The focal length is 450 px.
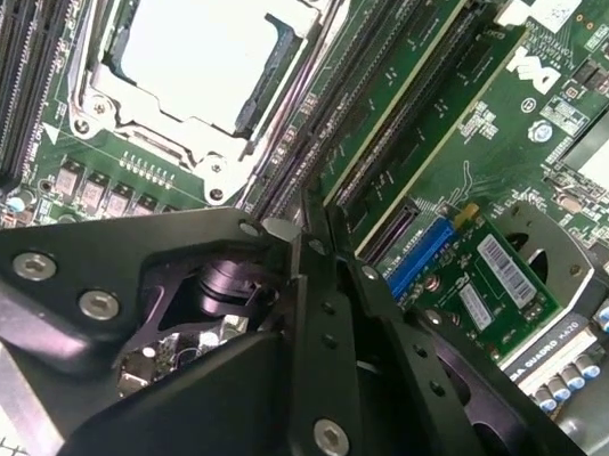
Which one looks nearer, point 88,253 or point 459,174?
point 88,253

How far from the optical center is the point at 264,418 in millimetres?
68

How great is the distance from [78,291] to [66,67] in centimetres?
11.9

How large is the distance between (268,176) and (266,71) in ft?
0.132

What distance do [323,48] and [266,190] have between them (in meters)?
0.057

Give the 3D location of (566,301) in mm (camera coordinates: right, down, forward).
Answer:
(71, 20, 125)

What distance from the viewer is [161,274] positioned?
93 millimetres

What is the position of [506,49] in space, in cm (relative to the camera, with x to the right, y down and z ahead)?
(5.6, -5.0, 12.9)

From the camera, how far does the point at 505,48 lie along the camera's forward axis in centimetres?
13.0

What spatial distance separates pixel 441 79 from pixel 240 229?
92 millimetres

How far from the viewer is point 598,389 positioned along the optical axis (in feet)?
0.741

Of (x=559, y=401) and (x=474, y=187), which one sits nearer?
(x=474, y=187)

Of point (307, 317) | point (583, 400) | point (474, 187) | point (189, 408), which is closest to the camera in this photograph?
point (189, 408)

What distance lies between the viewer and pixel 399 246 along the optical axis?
0.194m

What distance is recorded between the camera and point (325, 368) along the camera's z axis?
77 millimetres

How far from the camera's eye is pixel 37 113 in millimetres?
161

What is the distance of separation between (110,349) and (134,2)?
0.392 ft

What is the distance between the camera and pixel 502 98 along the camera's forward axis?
166 millimetres

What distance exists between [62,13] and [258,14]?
0.066 metres

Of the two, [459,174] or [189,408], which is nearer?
[189,408]

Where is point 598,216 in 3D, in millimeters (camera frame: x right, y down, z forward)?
(120, -5, 190)

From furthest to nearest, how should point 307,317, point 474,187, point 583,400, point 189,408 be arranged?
point 583,400 > point 474,187 > point 307,317 > point 189,408

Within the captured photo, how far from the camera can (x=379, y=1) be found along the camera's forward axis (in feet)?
0.485
